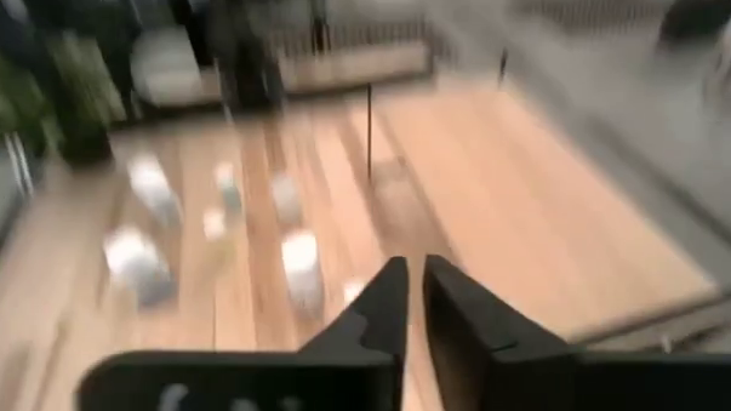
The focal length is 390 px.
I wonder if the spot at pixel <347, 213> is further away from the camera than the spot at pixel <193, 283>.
Yes

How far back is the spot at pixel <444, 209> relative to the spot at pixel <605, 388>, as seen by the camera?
About 33.8 centimeters

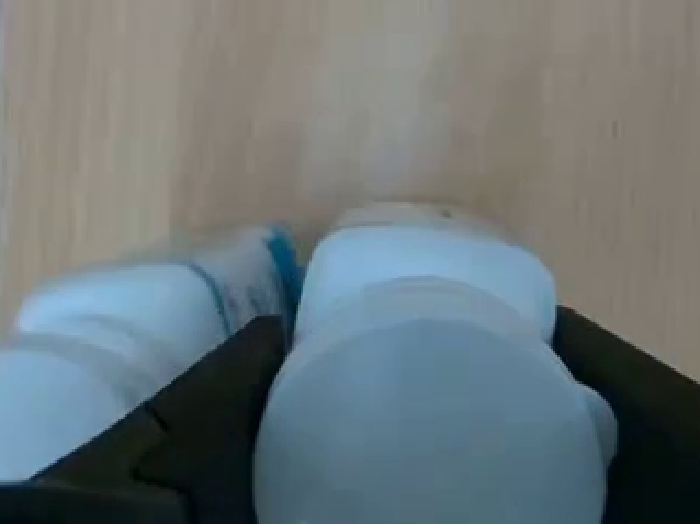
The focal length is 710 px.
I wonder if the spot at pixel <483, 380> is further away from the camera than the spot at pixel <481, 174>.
No

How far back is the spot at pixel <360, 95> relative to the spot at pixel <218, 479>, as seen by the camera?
About 8.8 centimeters

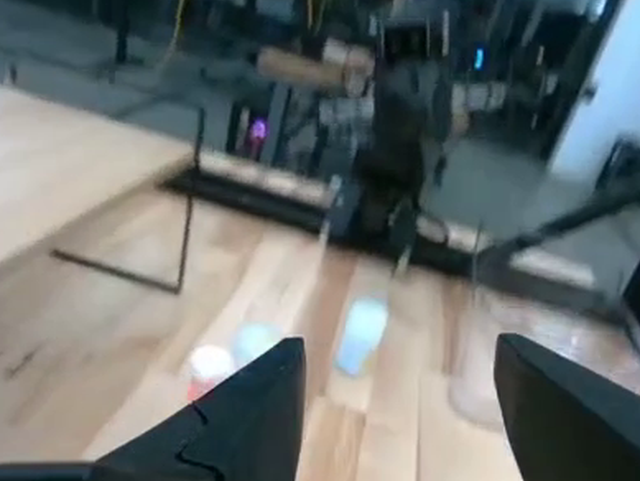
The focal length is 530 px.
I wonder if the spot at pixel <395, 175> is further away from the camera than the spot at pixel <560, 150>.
No

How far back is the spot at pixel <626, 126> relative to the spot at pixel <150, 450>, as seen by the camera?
About 321.5 centimeters

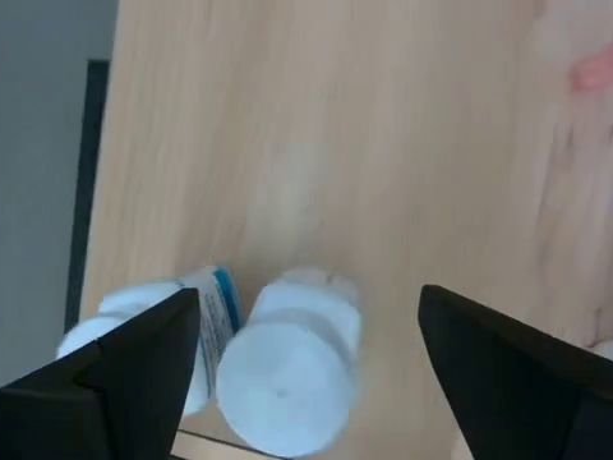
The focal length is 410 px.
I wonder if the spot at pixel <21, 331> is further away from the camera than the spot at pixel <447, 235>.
Yes

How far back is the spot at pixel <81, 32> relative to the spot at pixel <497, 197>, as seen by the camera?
About 84.4 centimeters

